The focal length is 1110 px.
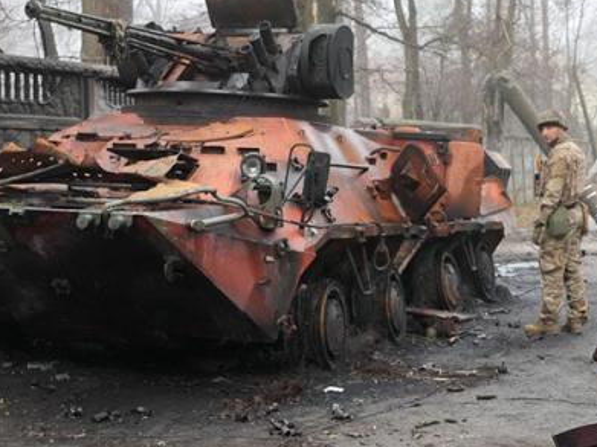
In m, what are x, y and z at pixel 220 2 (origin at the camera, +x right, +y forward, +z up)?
(-0.67, 9.53, 1.90)

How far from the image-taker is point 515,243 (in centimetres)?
1763

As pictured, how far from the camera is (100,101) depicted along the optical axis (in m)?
11.3

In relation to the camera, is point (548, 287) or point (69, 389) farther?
point (548, 287)

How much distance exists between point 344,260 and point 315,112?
4.56 ft

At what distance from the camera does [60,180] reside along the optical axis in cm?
722

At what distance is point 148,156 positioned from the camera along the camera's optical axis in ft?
25.2

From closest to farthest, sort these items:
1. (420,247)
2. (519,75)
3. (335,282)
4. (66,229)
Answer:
(66,229), (335,282), (420,247), (519,75)

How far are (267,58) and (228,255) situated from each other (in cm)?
263

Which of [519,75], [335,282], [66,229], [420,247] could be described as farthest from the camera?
[519,75]

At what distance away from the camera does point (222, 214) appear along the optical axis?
6582 mm

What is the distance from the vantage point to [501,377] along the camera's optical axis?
309 inches

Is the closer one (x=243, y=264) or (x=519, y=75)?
(x=243, y=264)

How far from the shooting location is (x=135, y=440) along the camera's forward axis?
6268 millimetres

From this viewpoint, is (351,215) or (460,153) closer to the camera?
(351,215)

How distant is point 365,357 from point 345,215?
3.76 feet

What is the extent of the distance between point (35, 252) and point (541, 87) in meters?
26.9

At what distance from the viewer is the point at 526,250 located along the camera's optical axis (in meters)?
16.5

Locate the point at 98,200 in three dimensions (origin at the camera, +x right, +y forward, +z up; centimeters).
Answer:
(-117, 662, 14)

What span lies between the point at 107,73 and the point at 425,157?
3637 mm

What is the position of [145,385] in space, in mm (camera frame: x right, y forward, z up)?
(-1003, 7471, -1068)

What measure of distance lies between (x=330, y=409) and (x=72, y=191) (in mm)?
2076

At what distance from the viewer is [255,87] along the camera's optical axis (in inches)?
339
